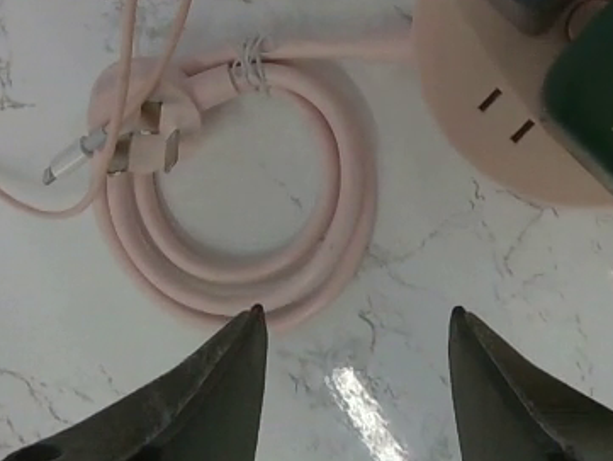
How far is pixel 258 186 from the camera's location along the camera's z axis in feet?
0.796

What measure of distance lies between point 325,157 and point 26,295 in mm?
140

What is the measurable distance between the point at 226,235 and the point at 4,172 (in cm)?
10.0

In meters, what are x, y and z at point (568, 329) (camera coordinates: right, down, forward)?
(0.086, 0.033, 0.212)

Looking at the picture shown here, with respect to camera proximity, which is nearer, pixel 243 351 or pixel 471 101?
pixel 243 351

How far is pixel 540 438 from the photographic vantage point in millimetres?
77

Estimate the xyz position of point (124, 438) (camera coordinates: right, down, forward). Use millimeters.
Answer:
(-22, 25, 82)

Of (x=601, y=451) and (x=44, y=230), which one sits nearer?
(x=601, y=451)

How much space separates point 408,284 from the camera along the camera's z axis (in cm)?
22.8

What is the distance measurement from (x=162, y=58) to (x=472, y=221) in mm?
114

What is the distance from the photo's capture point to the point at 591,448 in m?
0.072

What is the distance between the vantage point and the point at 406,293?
0.749ft

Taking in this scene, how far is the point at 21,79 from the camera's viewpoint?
0.271 metres

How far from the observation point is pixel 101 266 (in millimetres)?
267

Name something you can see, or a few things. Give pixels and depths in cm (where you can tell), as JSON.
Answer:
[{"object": "round pink socket", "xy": [503, 97], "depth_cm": 18.4}, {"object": "coiled pink cord", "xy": [240, 191]}]

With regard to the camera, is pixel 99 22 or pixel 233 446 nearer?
pixel 233 446

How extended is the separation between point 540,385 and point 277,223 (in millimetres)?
154

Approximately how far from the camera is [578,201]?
180mm
